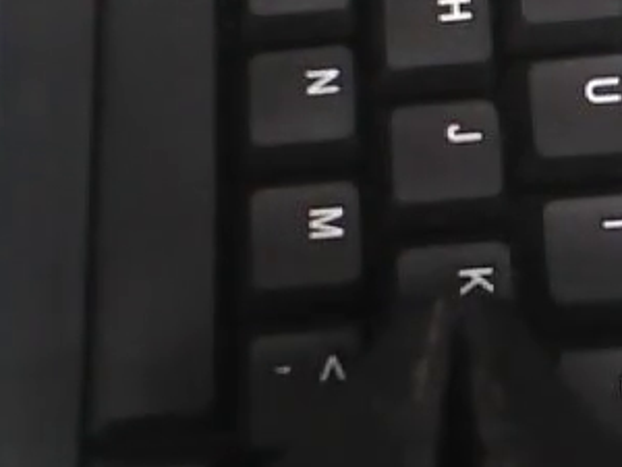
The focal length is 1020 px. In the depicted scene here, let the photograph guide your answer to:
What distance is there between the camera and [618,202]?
127 mm

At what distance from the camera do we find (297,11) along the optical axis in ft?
0.46

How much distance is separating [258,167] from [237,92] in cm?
1.2

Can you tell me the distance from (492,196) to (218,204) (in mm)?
36

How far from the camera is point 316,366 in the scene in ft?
0.43

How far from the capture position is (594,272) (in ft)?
0.41

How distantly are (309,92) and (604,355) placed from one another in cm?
5.2

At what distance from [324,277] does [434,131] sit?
24mm

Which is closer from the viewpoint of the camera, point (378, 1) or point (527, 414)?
point (527, 414)

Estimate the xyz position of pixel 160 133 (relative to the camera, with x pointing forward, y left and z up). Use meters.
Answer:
(0.143, 0.020, 0.014)

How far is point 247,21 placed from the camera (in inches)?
5.62

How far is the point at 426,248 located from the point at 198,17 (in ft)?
0.15

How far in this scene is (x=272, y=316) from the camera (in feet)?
0.44

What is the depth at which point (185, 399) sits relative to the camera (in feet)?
0.44

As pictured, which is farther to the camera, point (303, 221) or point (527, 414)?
point (303, 221)

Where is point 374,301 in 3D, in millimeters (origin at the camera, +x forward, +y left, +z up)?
(132, -8, -9)

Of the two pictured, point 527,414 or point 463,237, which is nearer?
point 527,414

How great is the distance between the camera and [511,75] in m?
0.13

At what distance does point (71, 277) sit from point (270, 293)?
28 mm

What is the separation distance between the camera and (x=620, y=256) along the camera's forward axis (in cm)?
12.6

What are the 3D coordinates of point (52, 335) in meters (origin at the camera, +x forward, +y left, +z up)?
(0.142, 0.033, -0.013)
